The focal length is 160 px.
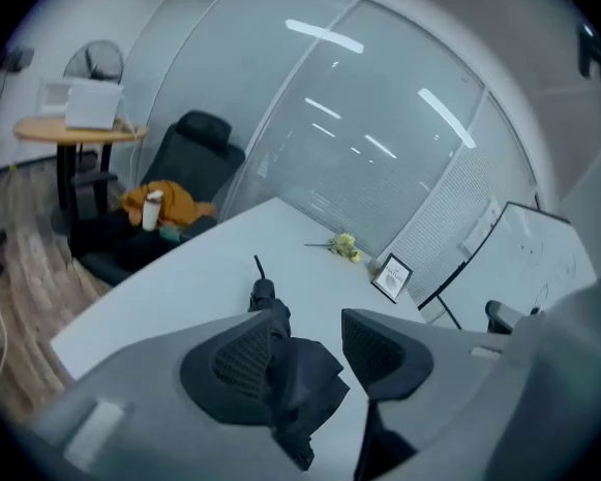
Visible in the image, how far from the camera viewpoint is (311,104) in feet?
2.40

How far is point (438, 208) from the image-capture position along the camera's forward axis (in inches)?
33.21

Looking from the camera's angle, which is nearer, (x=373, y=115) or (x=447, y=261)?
(x=373, y=115)

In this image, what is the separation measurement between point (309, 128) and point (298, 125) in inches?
2.77

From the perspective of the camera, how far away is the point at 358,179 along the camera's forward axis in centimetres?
86.8

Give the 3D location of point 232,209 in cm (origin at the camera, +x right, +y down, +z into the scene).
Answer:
(-48.9, -22.0, 105.8)

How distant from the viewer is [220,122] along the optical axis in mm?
698

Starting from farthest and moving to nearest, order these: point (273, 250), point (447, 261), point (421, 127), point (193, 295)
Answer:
point (447, 261) > point (421, 127) > point (273, 250) > point (193, 295)

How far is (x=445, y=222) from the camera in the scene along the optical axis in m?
0.87

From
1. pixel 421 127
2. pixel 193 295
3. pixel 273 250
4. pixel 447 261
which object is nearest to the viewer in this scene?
pixel 193 295

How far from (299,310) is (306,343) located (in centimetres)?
21.0

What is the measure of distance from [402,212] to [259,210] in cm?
88.5

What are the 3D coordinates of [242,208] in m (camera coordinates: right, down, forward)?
(-0.406, -0.223, 1.047)

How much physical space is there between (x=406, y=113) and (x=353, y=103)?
332mm

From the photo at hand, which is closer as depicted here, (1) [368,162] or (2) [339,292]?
(2) [339,292]

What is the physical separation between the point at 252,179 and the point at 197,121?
1.597ft

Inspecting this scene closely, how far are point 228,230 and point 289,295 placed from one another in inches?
9.96

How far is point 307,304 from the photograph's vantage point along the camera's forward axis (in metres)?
0.38

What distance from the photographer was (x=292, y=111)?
758 mm

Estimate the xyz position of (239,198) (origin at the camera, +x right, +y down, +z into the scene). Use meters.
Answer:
(-0.421, -0.290, 1.017)

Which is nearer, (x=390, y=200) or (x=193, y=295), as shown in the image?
(x=193, y=295)

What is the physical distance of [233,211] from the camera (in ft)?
3.48

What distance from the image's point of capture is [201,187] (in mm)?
776
